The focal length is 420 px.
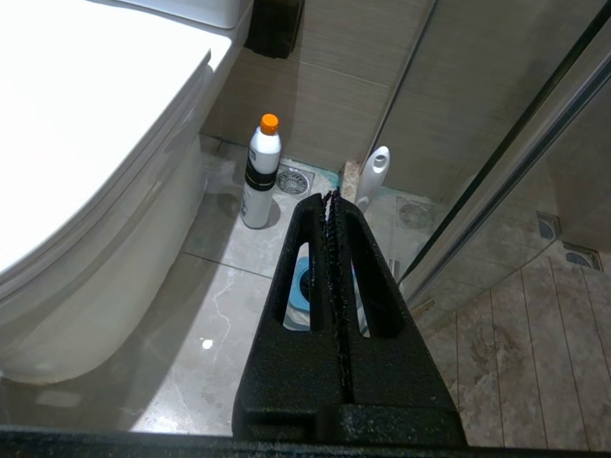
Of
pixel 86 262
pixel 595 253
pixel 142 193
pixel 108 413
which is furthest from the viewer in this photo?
pixel 595 253

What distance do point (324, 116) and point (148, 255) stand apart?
519 millimetres

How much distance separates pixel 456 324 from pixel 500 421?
19.3cm

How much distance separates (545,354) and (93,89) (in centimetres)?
97.8

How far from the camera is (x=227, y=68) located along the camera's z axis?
2.029 feet

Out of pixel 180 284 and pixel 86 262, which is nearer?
pixel 86 262

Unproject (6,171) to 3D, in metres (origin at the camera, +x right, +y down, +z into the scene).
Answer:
(-0.268, -0.052, 0.355)

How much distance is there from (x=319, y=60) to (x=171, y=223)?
0.454 meters

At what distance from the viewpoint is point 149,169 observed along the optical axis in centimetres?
45.7

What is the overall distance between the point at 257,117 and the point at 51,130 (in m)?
0.661

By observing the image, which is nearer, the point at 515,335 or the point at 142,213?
the point at 142,213

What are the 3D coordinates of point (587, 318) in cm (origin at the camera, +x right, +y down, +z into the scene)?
(66.7, 21.1, 100.4)

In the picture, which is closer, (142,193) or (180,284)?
(142,193)

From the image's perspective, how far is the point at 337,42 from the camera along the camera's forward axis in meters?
0.834

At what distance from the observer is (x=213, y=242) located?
0.893 meters

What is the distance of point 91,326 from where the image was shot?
0.619 m

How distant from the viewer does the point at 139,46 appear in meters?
0.501

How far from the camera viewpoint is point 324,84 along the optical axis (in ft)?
2.992

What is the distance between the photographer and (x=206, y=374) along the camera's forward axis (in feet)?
2.366

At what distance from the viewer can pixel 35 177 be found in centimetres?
35.8

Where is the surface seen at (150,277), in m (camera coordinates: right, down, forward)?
(-0.285, 0.088, 0.748)

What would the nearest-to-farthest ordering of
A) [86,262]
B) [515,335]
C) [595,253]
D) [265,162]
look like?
[86,262] → [265,162] → [515,335] → [595,253]

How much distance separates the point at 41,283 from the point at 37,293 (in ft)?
0.037
